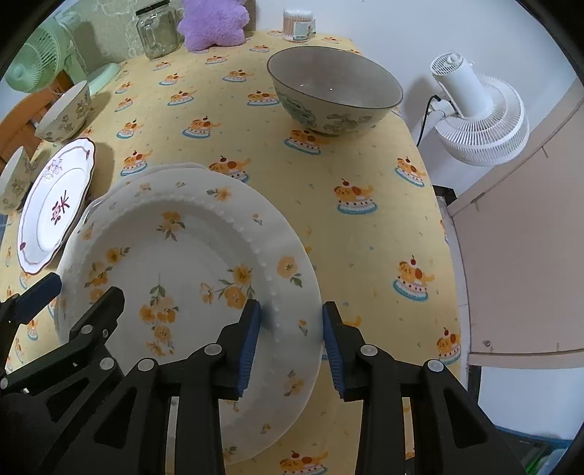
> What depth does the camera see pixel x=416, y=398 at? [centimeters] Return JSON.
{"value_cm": 6.0}
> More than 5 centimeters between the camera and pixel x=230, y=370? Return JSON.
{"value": true}
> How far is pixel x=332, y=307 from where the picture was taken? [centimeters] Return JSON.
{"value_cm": 10.8}
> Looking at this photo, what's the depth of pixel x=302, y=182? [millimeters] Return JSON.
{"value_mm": 188}
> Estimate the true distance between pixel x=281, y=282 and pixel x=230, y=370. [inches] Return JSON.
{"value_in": 2.3}
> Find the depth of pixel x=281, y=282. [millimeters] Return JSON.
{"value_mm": 117}
